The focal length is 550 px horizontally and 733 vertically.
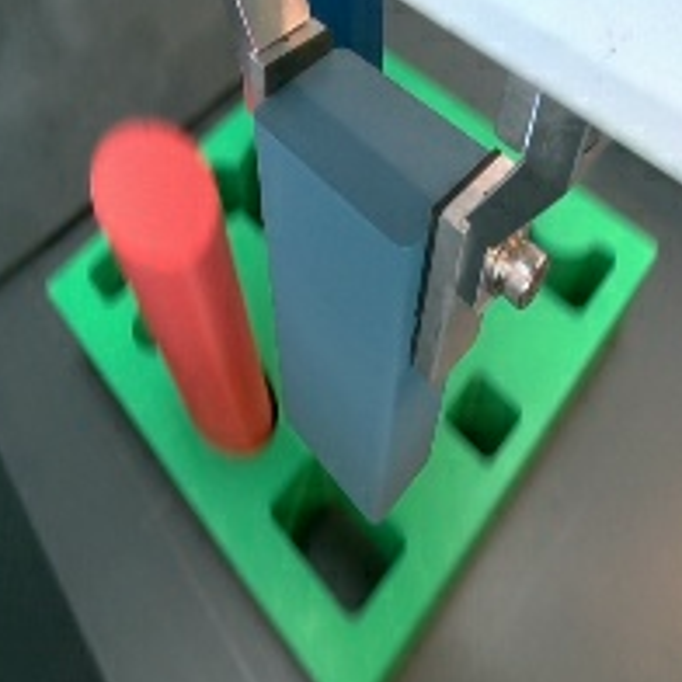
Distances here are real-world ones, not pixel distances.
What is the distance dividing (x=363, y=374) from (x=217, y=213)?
0.197 feet

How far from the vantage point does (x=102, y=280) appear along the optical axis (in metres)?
0.306

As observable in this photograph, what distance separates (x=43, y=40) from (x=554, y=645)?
40.8 centimetres

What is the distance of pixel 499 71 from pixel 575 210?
0.166 meters

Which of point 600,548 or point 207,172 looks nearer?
point 207,172

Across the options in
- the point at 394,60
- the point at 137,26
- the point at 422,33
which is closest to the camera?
the point at 394,60

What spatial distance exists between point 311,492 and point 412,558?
0.060 metres

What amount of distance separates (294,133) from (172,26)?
1.036 feet

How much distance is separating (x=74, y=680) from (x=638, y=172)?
40.1cm

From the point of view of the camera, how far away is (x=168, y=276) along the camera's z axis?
0.166m

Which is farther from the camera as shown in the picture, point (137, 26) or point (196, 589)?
point (137, 26)

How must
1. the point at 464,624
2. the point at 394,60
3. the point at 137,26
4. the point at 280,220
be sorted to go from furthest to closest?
the point at 137,26, the point at 394,60, the point at 464,624, the point at 280,220

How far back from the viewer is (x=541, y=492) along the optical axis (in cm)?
28.1

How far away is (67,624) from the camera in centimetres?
25.7

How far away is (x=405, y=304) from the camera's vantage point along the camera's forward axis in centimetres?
12.7

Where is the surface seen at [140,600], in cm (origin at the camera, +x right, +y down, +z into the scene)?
(-10.1, 9.8, 26.7)

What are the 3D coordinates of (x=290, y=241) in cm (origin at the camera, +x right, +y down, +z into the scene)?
(-1.4, -2.0, 15.1)

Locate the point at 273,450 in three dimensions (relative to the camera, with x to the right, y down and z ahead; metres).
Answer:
(-0.031, 0.037, 0.245)

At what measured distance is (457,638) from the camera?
0.252 meters

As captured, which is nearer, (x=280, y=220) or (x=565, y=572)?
(x=280, y=220)

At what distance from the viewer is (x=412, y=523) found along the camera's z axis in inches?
8.94

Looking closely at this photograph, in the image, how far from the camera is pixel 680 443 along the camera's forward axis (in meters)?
0.288

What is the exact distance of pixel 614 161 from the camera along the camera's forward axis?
378 mm
